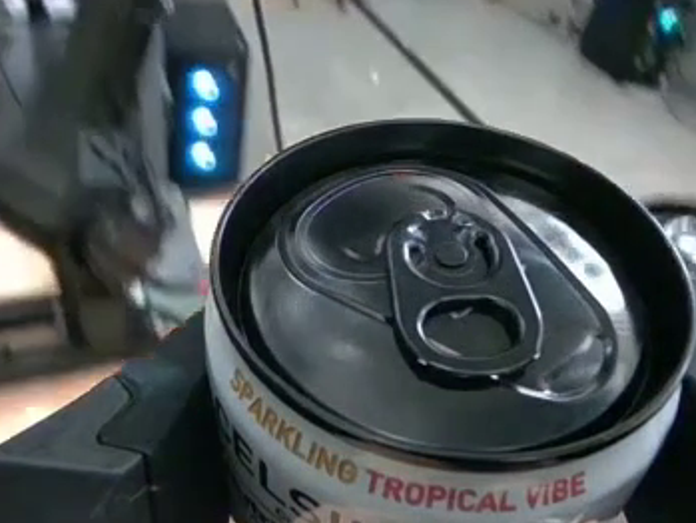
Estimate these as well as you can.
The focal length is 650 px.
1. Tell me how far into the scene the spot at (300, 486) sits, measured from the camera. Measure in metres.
0.07
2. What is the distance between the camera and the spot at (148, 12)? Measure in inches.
15
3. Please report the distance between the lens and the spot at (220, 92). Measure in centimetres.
179
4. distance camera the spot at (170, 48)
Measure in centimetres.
169
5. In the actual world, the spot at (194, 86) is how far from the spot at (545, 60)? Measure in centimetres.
209
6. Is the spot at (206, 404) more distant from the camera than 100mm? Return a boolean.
false
